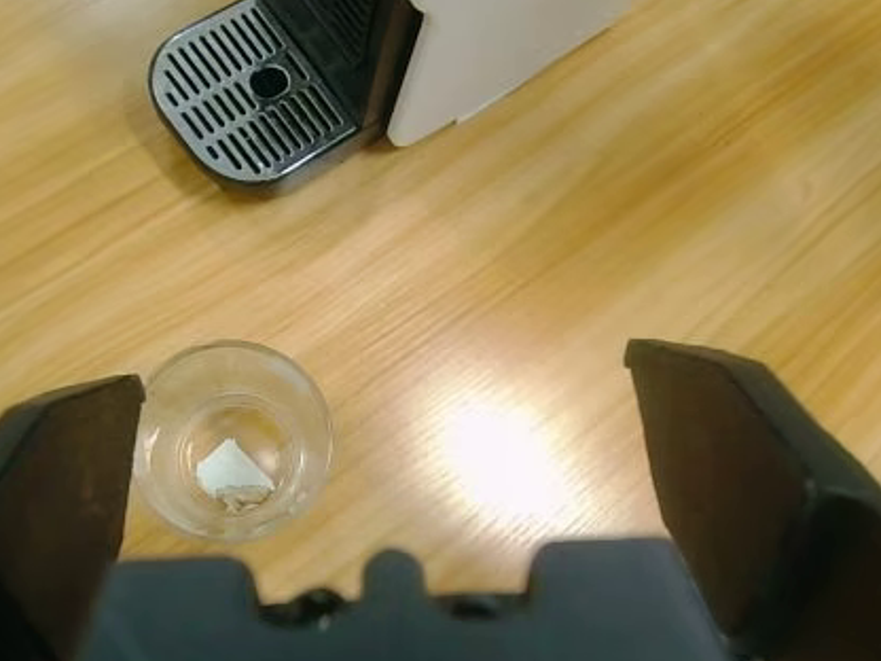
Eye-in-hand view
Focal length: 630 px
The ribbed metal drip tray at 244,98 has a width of 73 mm.
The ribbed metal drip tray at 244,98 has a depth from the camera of 297 mm.
